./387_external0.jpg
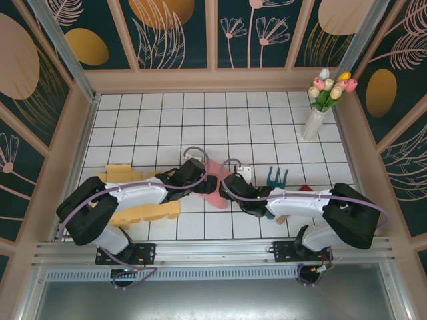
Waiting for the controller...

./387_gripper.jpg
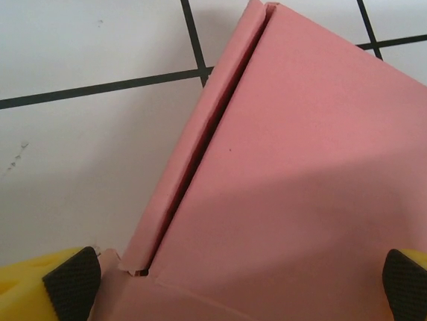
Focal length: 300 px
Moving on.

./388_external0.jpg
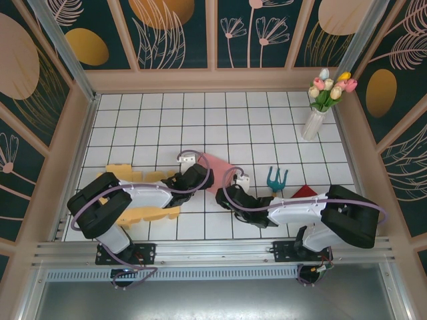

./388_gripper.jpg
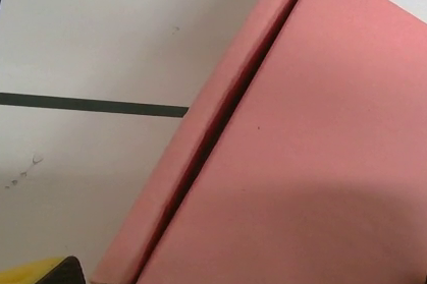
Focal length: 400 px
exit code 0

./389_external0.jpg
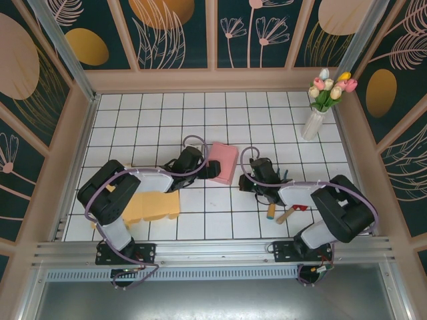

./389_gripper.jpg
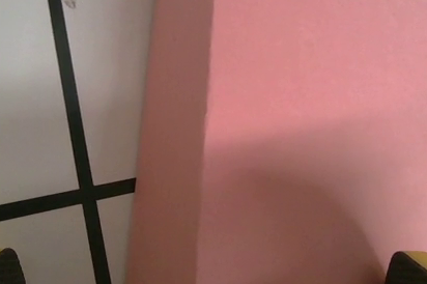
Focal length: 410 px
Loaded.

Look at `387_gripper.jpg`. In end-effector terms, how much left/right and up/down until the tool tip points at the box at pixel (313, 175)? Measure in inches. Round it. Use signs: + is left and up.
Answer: [-1, 1]
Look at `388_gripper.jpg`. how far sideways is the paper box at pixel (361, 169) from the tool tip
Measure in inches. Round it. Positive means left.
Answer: -1
